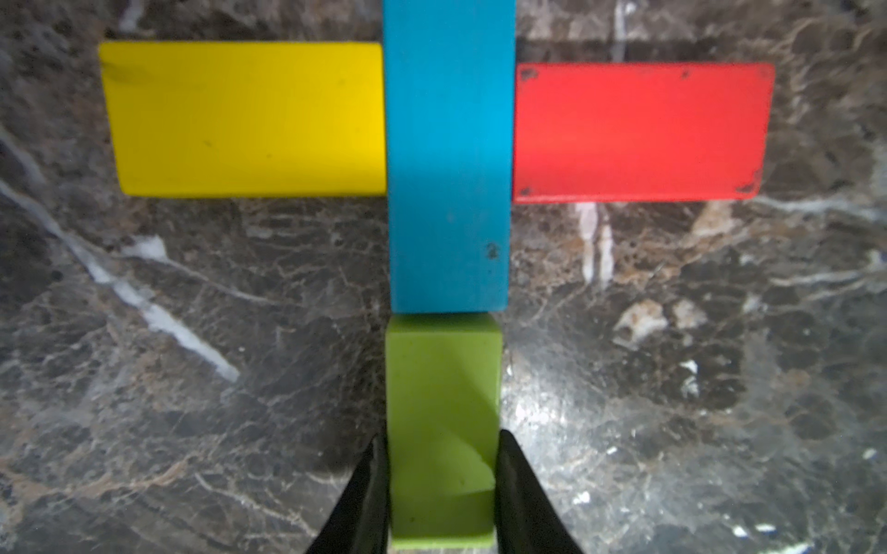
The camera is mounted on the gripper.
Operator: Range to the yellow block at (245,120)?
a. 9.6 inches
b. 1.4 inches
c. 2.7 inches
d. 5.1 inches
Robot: c
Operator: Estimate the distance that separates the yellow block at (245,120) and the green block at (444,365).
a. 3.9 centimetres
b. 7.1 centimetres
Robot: b
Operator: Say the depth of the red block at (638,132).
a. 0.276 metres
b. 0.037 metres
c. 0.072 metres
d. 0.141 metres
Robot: c
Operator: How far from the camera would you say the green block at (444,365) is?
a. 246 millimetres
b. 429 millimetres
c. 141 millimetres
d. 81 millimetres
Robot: d
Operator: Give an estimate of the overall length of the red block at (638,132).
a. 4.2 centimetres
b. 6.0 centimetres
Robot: b
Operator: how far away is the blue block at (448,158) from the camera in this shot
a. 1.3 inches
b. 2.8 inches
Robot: b
